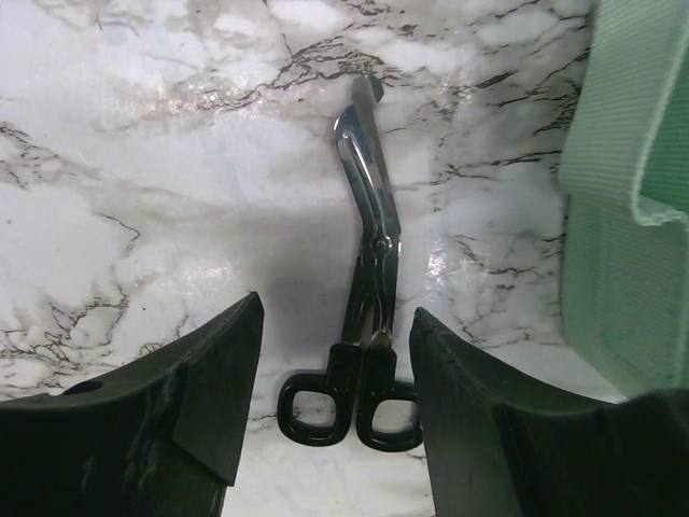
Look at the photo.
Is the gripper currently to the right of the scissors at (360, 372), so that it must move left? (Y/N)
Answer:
N
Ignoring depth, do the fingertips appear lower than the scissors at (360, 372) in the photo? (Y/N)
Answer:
N
